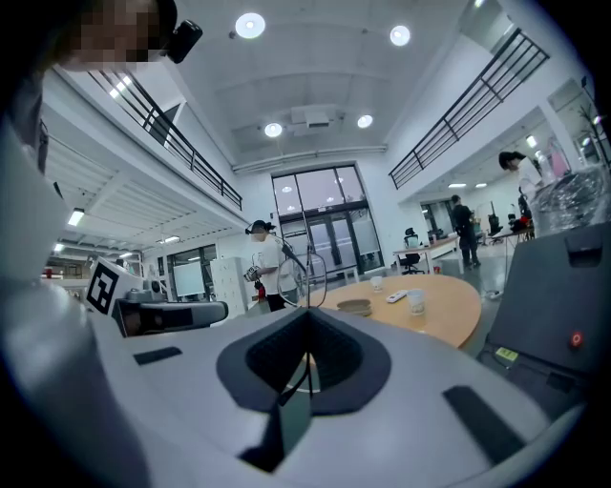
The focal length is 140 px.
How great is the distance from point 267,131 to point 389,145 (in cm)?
451.4

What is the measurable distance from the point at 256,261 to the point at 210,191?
2.782 meters

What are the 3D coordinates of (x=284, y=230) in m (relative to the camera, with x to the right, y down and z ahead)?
(-0.832, -0.326, 5.115)

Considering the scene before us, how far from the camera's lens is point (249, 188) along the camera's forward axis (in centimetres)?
505.0

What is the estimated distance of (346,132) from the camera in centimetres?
463.5

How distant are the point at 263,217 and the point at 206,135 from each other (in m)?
3.171

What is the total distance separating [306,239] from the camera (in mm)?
5081

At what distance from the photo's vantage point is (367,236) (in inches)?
203.01

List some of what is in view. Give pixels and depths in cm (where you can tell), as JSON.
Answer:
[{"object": "case", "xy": [355, 308], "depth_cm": 65.7}, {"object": "glasses", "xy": [308, 277]}]

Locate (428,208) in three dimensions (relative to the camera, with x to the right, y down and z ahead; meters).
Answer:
(4.951, -1.270, 4.821)

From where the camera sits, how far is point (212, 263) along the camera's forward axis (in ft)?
14.275

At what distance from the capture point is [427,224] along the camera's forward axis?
475.8 cm

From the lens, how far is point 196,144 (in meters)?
2.606

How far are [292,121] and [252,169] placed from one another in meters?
2.179

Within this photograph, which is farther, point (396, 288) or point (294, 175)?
point (294, 175)

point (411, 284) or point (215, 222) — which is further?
point (215, 222)

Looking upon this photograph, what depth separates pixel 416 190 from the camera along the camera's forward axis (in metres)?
3.896

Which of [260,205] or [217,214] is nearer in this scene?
[217,214]
